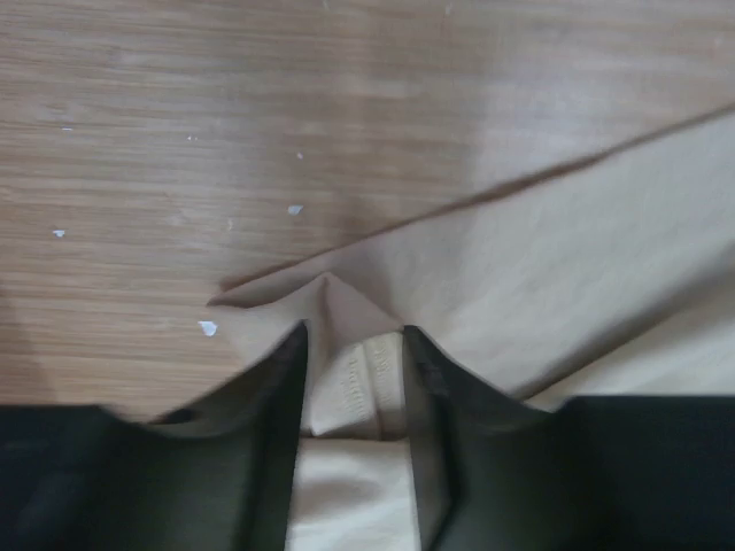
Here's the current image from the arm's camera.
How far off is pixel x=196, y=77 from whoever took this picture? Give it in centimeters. 12.8 centimeters
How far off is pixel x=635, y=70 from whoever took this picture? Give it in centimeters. 12.7 centimeters
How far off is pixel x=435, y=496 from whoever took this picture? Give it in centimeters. 8.6 centimeters
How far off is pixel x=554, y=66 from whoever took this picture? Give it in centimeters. 12.6 centimeters
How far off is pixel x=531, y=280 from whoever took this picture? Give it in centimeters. 16.3 centimeters
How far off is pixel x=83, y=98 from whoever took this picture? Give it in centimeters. 13.1 centimeters
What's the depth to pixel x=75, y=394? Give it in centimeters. 19.3 centimeters
